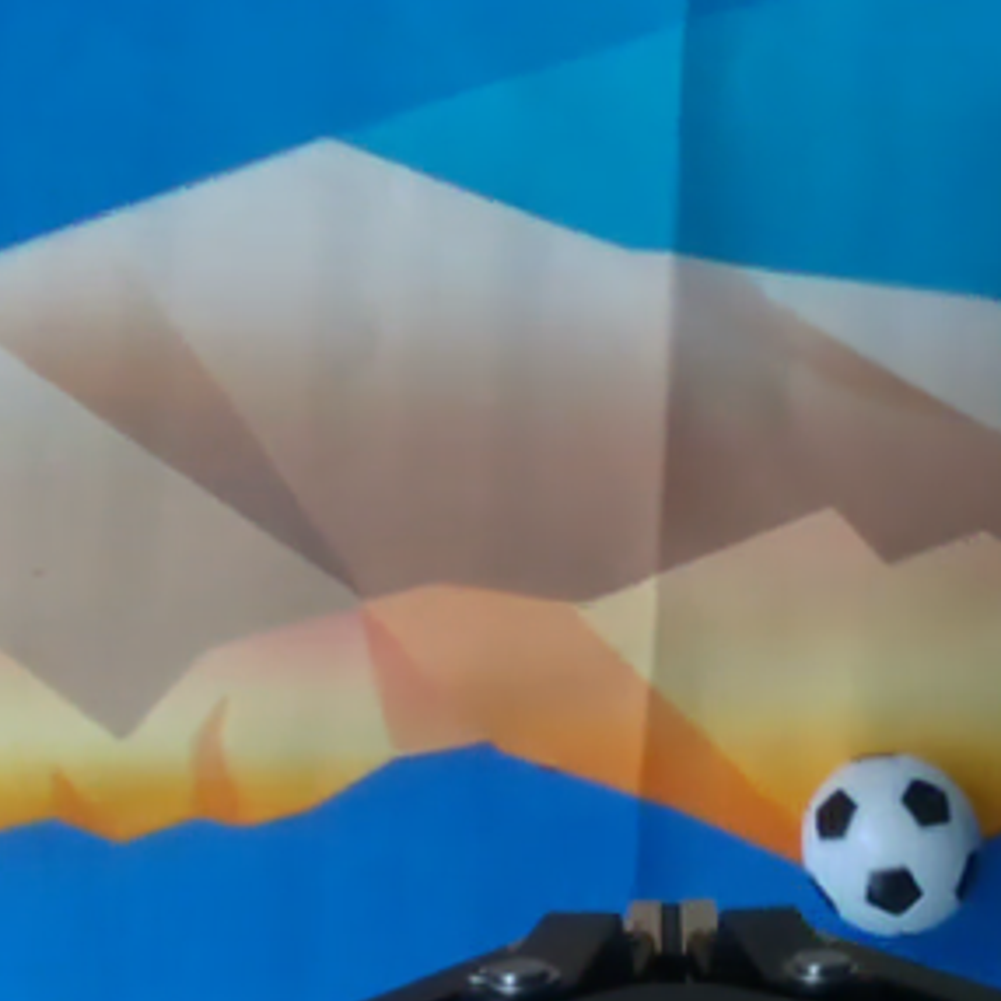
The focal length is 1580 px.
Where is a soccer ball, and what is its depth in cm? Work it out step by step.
Location: (887, 834)
Edges: (803, 847), (978, 847)
Span in pixels = 978 − 803 = 175 px
Real span ≈ 3.2 cm
Distance = focal length × real span / span in pixels = 1580 × 3.2 / 175 = 28.9 cm
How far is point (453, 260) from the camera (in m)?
0.333
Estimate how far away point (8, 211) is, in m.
0.331
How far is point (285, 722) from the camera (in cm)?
31.5
